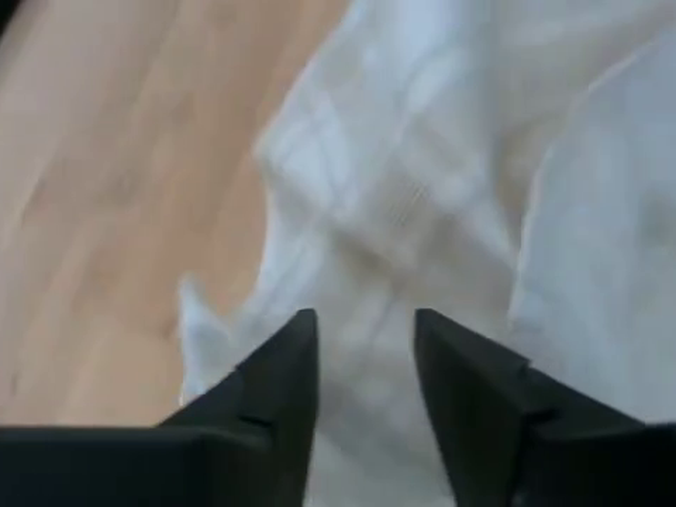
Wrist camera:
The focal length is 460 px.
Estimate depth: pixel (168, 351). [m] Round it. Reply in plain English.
Pixel (168, 351) sits 0.24 m from the camera.
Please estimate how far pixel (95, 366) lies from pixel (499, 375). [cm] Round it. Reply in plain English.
A string stretched from pixel (95, 366) to pixel (499, 375) would measure 24 cm.
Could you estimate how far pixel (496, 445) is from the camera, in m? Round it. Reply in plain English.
Along the camera's viewing axis, pixel (496, 445) is 0.07 m out.
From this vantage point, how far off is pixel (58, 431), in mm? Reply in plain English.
Seen from the camera, pixel (58, 431) lies at a depth of 35 mm.
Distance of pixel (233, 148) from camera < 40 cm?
yes
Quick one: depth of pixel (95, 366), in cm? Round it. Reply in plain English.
The camera is separated from pixel (95, 366) by 24 cm.
